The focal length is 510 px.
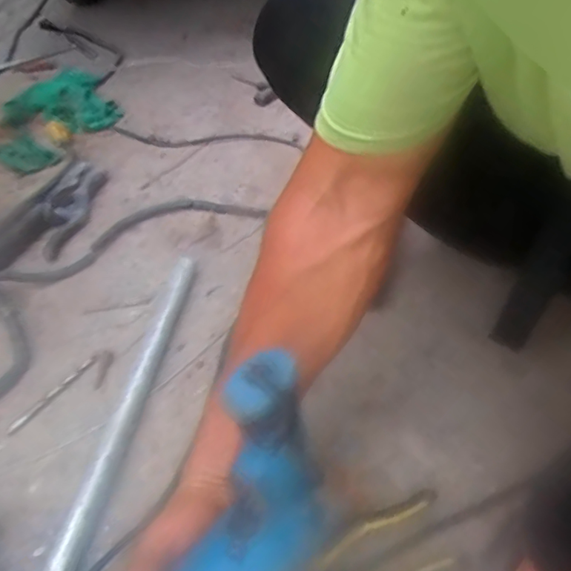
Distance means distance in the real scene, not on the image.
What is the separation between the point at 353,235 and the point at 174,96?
30.84 inches

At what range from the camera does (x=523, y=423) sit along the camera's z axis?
514 millimetres

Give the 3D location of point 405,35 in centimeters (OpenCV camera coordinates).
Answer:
(6.1, -12.8, 25.7)

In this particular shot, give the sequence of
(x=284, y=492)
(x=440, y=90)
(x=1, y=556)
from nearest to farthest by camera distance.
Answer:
1. (x=440, y=90)
2. (x=284, y=492)
3. (x=1, y=556)

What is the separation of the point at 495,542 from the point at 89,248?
57.5 cm

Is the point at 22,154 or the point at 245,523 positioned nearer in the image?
the point at 245,523

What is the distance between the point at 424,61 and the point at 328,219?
11.6cm

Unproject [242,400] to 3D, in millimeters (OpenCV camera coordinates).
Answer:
(-24, 64, 288)

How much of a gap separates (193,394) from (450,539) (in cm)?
27.9

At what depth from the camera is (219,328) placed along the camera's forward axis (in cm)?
61.4

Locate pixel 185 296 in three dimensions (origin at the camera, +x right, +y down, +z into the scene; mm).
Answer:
(-123, 14, 634)

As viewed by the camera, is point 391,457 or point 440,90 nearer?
point 440,90

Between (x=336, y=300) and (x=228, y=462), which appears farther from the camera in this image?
(x=228, y=462)

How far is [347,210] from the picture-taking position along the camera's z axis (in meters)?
0.34

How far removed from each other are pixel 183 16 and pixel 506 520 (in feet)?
3.98

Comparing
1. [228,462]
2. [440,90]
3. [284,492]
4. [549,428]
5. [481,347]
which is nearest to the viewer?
[440,90]

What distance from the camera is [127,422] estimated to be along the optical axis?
518 millimetres

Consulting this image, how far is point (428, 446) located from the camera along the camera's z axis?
512mm

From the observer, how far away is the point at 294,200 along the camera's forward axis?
0.35 meters

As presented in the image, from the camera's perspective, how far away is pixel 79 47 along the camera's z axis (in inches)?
43.78

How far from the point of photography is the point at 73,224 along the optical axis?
2.378ft

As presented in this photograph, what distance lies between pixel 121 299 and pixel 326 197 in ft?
1.31

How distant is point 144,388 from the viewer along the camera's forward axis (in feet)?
1.78
